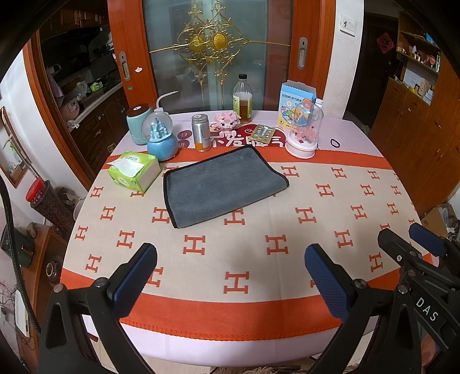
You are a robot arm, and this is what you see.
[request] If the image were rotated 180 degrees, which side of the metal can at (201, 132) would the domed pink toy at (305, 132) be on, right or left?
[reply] left
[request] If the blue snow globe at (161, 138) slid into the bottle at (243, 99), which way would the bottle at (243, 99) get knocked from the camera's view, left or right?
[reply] right
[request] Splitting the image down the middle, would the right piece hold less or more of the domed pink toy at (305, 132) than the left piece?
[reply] more
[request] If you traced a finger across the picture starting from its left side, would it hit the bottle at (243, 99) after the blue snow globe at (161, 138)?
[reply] yes
